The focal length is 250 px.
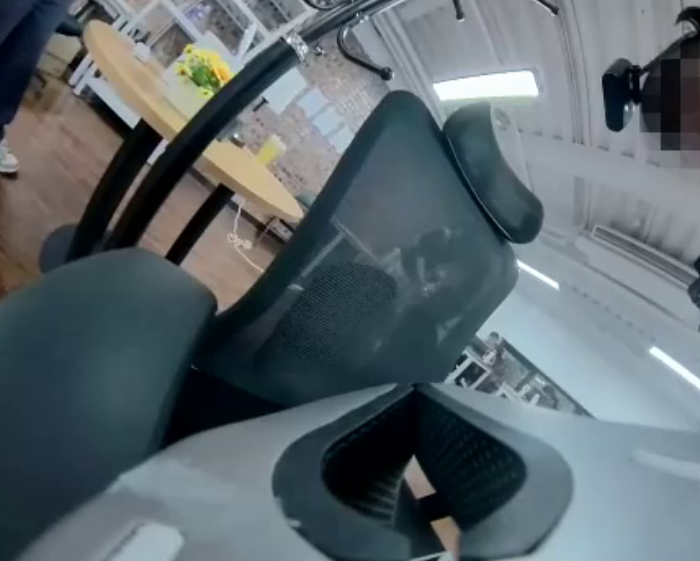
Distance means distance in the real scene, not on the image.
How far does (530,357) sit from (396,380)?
410.8 centimetres

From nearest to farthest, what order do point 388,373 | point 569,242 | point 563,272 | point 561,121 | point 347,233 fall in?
point 347,233 → point 388,373 → point 561,121 → point 569,242 → point 563,272

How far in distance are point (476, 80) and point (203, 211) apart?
1.930m

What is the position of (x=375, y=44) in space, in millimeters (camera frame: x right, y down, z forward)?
(134, -2444, 1939)

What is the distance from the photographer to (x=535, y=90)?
978 mm

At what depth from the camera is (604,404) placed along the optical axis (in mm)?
2151

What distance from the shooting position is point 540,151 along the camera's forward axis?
169.2 cm

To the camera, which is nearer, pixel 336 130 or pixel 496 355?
pixel 336 130

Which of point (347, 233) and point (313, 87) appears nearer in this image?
point (347, 233)

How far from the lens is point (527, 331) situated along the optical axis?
132.63 inches

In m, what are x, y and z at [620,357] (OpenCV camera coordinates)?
(3.628, 1.216, 2.117)

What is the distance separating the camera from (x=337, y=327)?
353mm

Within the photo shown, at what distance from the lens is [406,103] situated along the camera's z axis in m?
0.305

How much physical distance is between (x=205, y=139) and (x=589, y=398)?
4526 mm

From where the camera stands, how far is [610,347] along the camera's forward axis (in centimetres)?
227.0

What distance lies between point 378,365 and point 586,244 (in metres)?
2.804

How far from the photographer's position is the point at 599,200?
1.548 m

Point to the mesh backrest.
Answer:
(383, 242)
